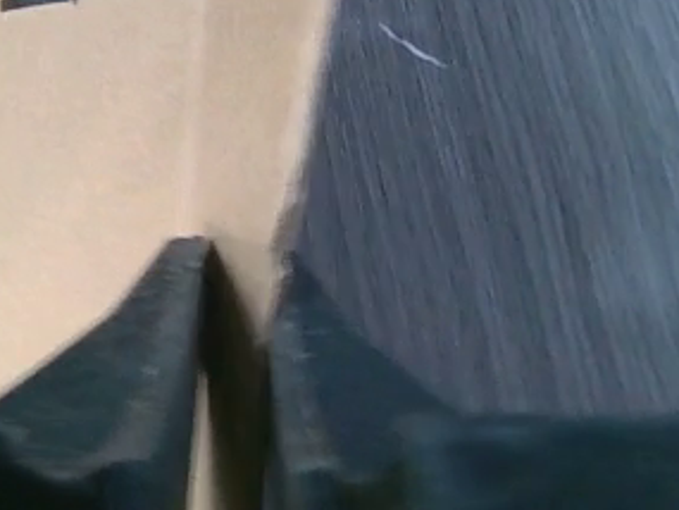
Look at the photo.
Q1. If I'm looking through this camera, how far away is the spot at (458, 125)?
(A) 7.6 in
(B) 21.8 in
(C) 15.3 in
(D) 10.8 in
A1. (D) 10.8 in

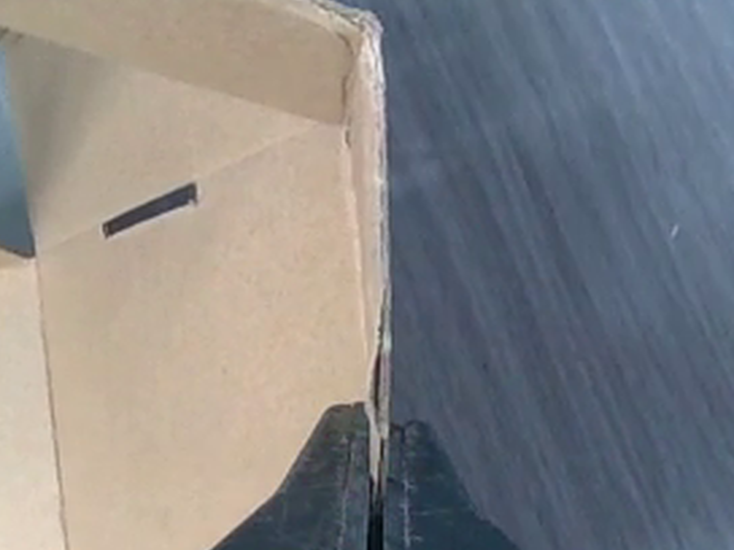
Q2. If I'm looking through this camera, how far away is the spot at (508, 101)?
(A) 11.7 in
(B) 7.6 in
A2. (A) 11.7 in

